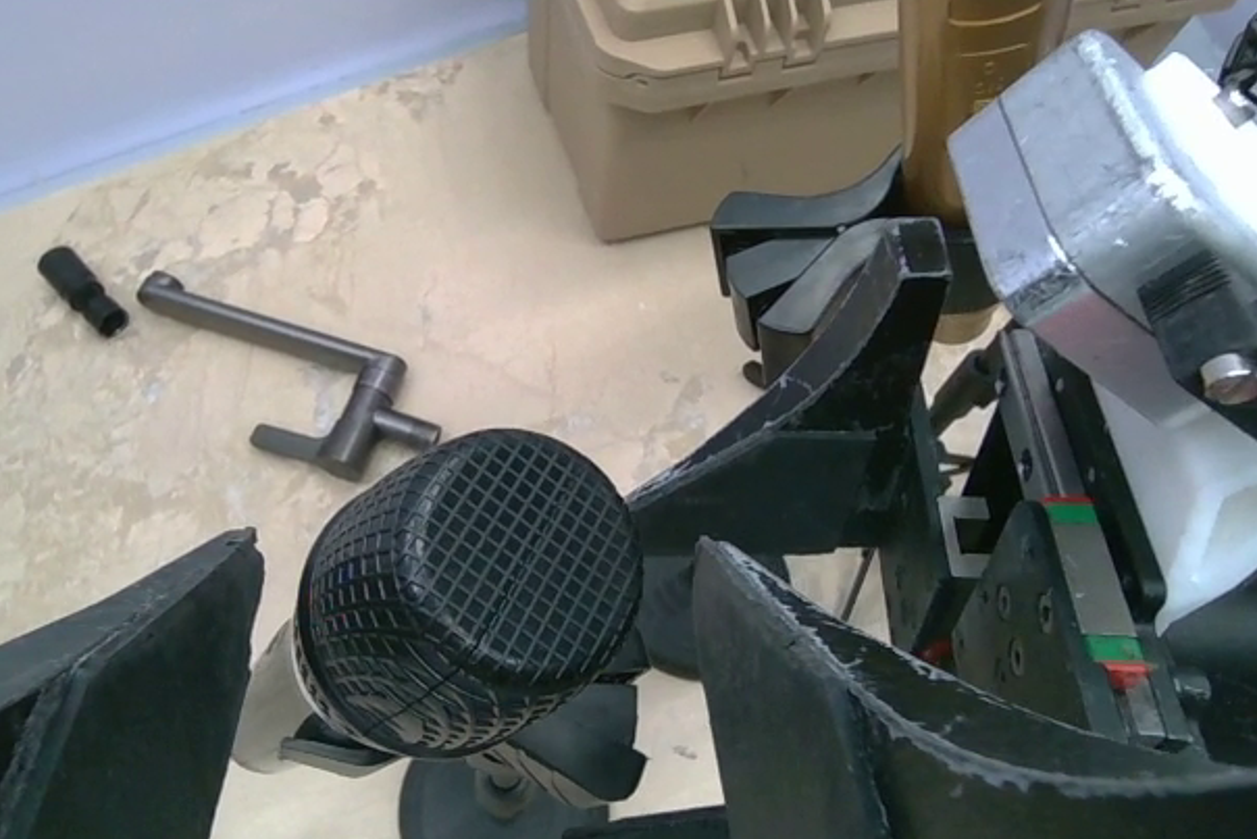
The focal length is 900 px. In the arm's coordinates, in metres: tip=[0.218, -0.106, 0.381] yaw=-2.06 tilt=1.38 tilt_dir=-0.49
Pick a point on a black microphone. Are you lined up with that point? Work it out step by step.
Black microphone: at (458, 621)
Where the gripper would land, going straight down: (477, 556)
Gap right in the image ≈ -0.002 m
Gap up in the image ≈ -0.018 m
Image right, in the arm's axes = (cos(yaw), sin(yaw)) = (cos(-2.06), sin(-2.06)) = (-0.470, -0.883)
Image up, in the arm's axes = (-sin(yaw), cos(yaw)) = (0.883, -0.470)
Move = gap right * image right + gap up * image up = -0.002 * (-0.470, -0.883) + (-0.018) * (0.883, -0.470) = (-0.015, 0.010) m
Target = tip + move = (0.218, -0.106) + (-0.015, 0.010) = (0.203, -0.096) m
Distance to move = sqrt((-0.015)^2 + 0.010^2) = 0.018 m
Lined up (within 0.02 m)? 0.018 < 0.02, so yes
